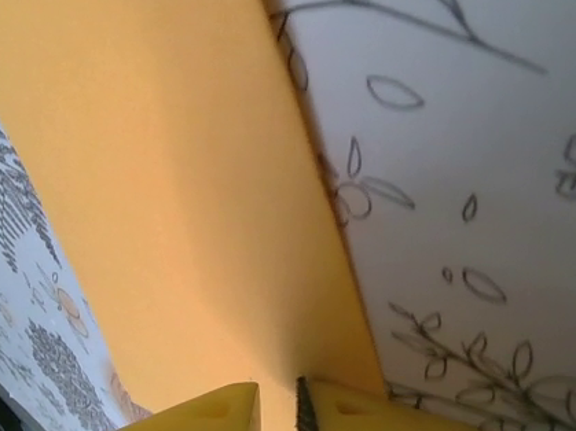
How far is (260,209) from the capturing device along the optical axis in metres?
0.078

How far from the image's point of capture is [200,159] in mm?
82

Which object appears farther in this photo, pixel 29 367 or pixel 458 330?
pixel 29 367

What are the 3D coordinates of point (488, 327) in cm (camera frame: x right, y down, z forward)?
(2.3, 1.3, 6.3)

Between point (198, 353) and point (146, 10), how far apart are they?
70 millimetres

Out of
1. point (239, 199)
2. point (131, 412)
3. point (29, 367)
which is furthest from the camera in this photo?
point (29, 367)

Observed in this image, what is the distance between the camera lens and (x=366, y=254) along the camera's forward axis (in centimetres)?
7.0

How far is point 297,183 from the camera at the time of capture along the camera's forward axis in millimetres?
71

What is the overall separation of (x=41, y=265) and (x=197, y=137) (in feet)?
0.342

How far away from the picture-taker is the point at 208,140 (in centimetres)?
7.8

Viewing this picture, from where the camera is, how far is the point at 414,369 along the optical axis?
0.075 metres

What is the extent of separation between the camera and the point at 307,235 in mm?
74

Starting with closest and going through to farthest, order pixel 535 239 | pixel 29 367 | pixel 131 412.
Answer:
pixel 535 239 < pixel 131 412 < pixel 29 367

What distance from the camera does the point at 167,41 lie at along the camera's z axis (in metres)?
0.074

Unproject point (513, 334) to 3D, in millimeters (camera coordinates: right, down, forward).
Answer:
(25, 13, 61)

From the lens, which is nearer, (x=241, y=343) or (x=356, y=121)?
(x=356, y=121)

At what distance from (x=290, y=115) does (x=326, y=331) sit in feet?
0.112

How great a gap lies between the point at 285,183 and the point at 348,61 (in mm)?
20

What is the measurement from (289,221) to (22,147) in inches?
3.20

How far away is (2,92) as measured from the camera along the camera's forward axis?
117 mm

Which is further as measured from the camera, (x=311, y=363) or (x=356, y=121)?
(x=311, y=363)

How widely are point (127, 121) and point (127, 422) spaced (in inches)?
4.99

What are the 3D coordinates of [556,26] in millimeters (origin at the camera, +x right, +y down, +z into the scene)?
(22, -15, 43)
